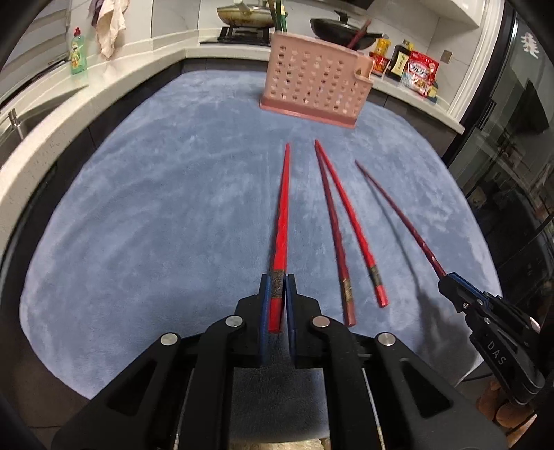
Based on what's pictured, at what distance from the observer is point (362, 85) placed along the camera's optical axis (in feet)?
0.94

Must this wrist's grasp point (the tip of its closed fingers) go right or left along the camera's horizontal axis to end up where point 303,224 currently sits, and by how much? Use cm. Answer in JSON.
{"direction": "right", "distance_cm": 2.5}

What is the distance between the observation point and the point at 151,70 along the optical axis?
35.1 centimetres

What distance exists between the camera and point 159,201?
7.07 inches

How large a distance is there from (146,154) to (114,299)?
0.17 metres

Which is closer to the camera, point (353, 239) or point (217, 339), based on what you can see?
point (217, 339)

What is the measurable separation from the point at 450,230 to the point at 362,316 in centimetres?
23.0

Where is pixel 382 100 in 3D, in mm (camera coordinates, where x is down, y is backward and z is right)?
(-503, -682, 424)

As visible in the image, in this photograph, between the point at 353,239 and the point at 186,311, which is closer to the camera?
the point at 186,311

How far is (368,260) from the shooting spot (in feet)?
0.60

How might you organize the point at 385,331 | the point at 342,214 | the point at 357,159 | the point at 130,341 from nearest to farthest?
the point at 130,341, the point at 385,331, the point at 342,214, the point at 357,159

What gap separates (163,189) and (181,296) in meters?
0.11

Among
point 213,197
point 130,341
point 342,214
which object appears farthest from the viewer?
point 342,214

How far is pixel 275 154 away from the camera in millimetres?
252

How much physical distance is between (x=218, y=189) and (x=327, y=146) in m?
0.18

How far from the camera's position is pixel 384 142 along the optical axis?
35.8 cm

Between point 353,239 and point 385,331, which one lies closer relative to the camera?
point 385,331

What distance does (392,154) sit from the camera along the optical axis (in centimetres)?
33.5

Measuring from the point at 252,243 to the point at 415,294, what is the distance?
0.557 feet

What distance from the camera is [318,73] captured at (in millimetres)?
273

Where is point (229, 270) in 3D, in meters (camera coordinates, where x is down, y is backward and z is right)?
(0.035, -0.158, -0.037)

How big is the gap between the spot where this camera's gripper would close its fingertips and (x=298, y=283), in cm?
3.8

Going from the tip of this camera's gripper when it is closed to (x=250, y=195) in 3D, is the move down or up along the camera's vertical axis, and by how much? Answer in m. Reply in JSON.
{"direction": "up", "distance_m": 0.064}

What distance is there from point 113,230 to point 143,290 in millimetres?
69

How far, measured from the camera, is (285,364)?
0.12 m

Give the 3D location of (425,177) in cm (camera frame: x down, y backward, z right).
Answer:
(-8.8, -32.1, 27.6)

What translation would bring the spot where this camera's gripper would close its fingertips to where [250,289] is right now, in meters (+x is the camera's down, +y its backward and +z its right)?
(0.013, -0.022, -0.020)
